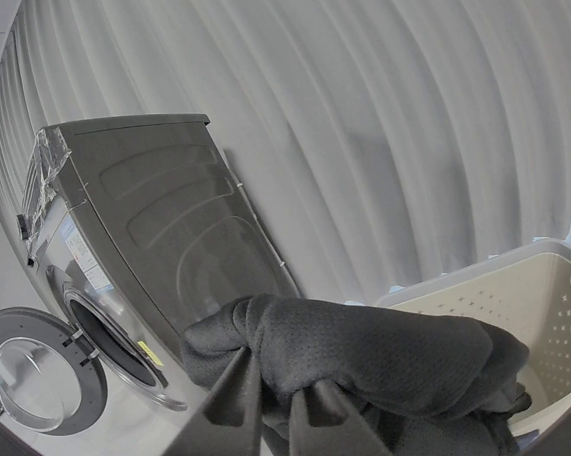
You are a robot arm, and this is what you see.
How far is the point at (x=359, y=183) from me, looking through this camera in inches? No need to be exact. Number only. 27
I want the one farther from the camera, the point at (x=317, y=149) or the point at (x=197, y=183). point at (x=317, y=149)
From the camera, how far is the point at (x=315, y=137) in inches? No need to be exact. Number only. 24
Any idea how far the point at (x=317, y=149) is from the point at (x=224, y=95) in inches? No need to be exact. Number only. 14
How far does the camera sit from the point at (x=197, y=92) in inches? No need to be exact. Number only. 24
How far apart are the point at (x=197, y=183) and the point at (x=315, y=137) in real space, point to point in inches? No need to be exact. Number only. 15
